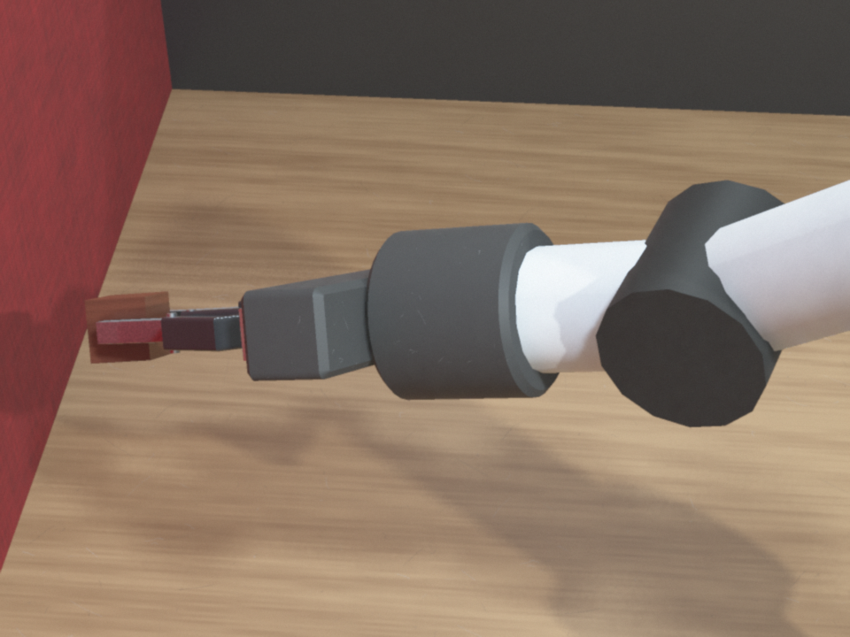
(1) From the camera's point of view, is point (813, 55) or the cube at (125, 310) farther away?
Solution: point (813, 55)
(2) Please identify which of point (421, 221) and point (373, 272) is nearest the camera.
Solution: point (373, 272)
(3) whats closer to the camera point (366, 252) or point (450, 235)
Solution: point (450, 235)
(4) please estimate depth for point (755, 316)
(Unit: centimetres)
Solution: 61.1
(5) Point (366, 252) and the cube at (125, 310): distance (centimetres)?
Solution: 32.1
